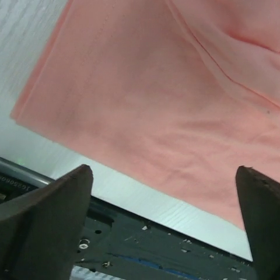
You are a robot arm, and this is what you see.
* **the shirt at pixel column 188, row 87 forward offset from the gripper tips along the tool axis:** 5.9 cm
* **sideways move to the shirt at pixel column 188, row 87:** Right: 1.4 cm
